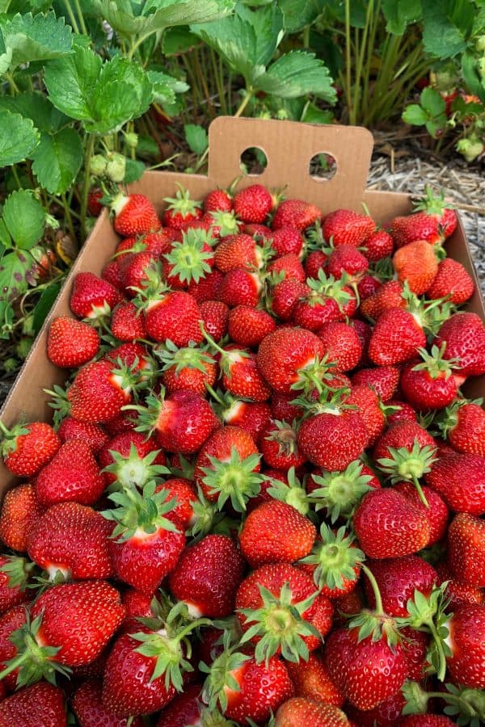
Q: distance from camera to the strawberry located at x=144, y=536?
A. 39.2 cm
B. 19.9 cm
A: A.
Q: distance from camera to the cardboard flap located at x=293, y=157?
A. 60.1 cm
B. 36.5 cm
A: A.
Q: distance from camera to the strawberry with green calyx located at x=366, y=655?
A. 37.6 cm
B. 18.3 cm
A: A.
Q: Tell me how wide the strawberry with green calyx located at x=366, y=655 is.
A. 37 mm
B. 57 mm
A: A.
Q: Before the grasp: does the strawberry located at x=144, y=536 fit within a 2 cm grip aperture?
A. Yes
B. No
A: B.
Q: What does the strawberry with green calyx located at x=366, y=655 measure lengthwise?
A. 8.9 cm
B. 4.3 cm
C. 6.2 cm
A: C.
